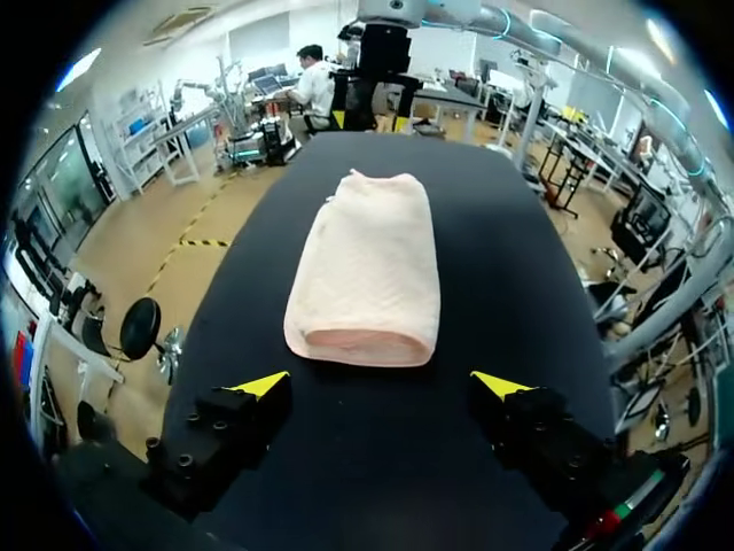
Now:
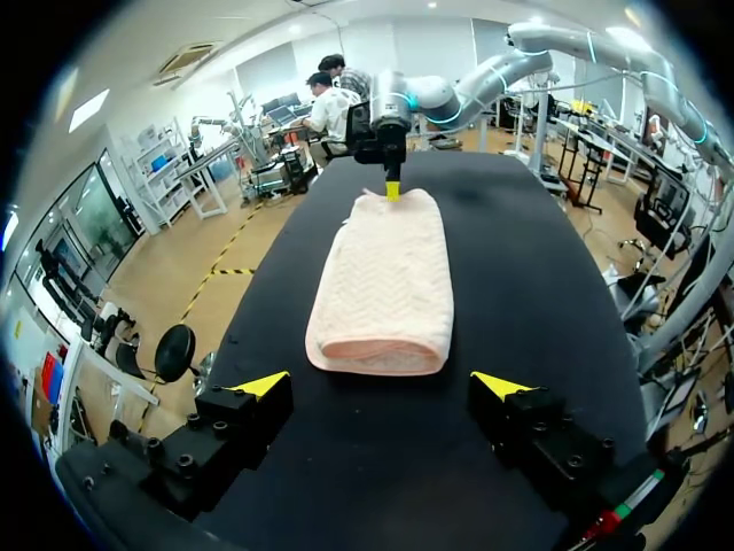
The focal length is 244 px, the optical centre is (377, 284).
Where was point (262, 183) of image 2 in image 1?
[237, 152]
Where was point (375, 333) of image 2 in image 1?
[363, 322]
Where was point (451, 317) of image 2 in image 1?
[438, 309]
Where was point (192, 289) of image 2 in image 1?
[158, 260]
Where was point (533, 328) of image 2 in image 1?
[514, 326]
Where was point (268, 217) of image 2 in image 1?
[242, 188]
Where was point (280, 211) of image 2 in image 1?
[254, 183]
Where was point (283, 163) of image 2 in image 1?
[262, 133]
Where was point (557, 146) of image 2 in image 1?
[541, 148]
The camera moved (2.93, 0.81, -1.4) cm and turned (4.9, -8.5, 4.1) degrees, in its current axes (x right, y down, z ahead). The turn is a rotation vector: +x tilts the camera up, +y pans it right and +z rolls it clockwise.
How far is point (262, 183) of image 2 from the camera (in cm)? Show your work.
Same point in image 1: (237, 152)
Lens distortion: too large to triangulate
Estimated depth ≈ 222.8 cm
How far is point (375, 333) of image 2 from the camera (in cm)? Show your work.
Same point in image 1: (363, 322)
Lens distortion: small
With the camera's turn undone = (363, 322) rotated by (-4.9, 8.5, -4.1) degrees = (403, 344)
Shift in x = 403 − 375 = 28 px
Pixels from centre = 403 − 377 = 26 px
Depth = (focal length × move right − pixels from centre × move ahead) / shift = (244 × 2.93 − 26 × (-1.4)) / 28 = (714.92 − (-36.4)) / 28 = 751.32 / 28 = 26.8 cm
